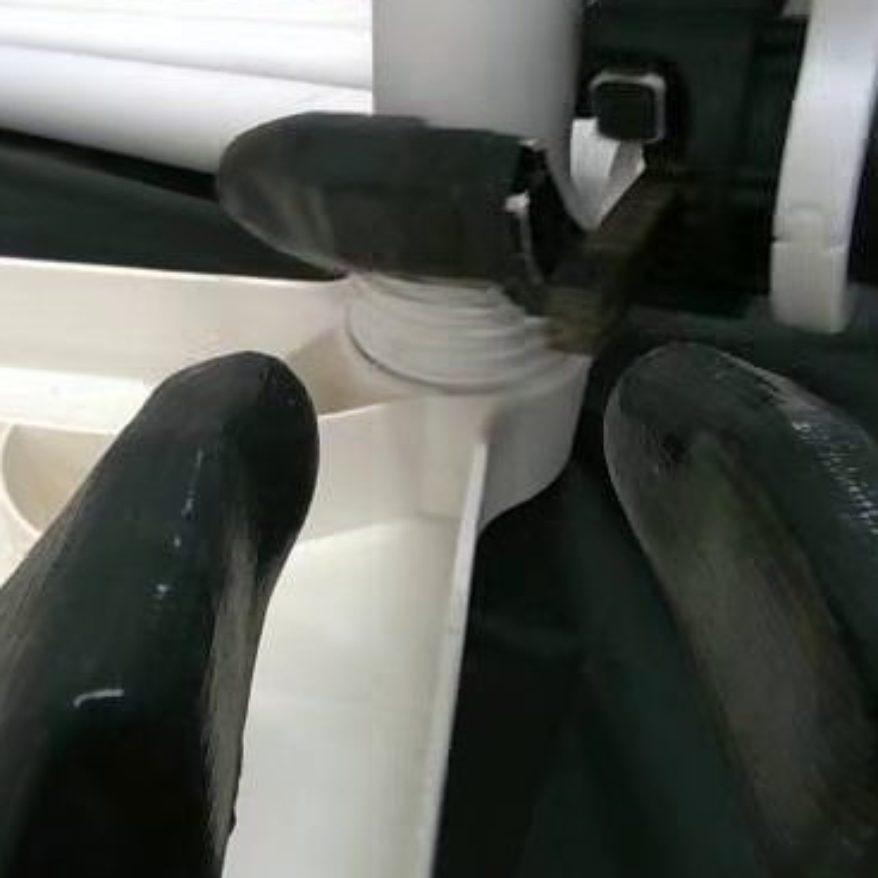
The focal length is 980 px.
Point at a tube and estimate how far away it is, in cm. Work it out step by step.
Pixel: (177, 115)
Opposite edges: (31, 132), (41, 52)
Size in the image = √((41 - 31)² + (132 - 52)²) = 81 px
Actual size ≈ 2.6 cm
Depth = focal length · actual size / size in the image = 980 · 2.6 / 81 = 31.5 cm
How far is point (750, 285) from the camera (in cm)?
16.5
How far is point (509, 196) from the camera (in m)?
0.144
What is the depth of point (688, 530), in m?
0.081
